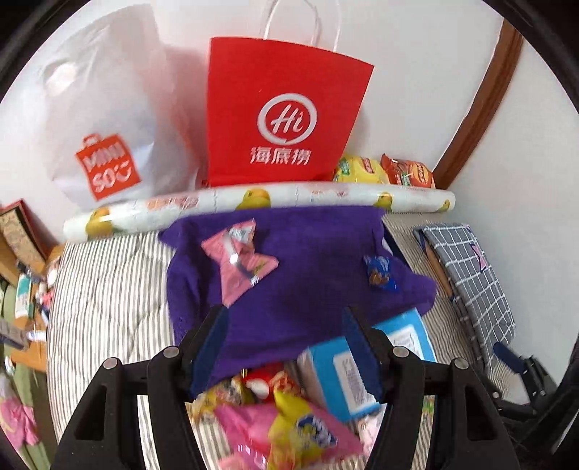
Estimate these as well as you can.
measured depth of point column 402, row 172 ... 48.4 cm.
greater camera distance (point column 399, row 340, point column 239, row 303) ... Point column 239, row 303.
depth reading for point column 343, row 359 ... 19.4 cm.
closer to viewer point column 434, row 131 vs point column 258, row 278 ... Point column 258, row 278.
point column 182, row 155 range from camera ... 28.5 cm.
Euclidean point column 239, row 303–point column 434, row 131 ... 65.9 cm.
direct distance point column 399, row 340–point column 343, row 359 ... 7.5 cm.
